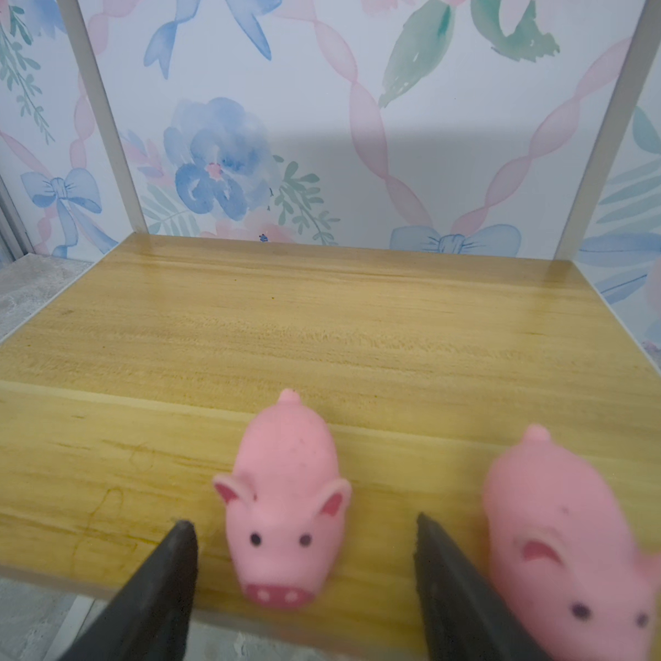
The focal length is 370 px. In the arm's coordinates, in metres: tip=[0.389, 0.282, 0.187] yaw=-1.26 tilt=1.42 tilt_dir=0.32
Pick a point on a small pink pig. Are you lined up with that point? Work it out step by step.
Small pink pig: pixel (574, 576)
Spot straight below the gripper: (301, 540)
Offset right in the image: about 0.055 m
Offset up in the image: about -0.015 m
Image right, in the arm's axes = (cos(yaw), sin(yaw)) = (cos(-1.26), sin(-1.26)) = (0.306, -0.952)
Image up, in the arm's axes = (-sin(yaw), cos(yaw)) = (0.952, 0.306)
Move = offset right * image right + offset up * image up = 0.055 * (0.306, -0.952) + (-0.015) * (0.952, 0.306) = (0.003, -0.057) m
New position = tip + move = (0.389, 0.282) + (0.003, -0.057) = (0.392, 0.225) m
Length of the move = sqrt(0.003^2 + (-0.057)^2) = 0.057 m
Lined up (within 0.02 m)? 0.057 >= 0.02, so no
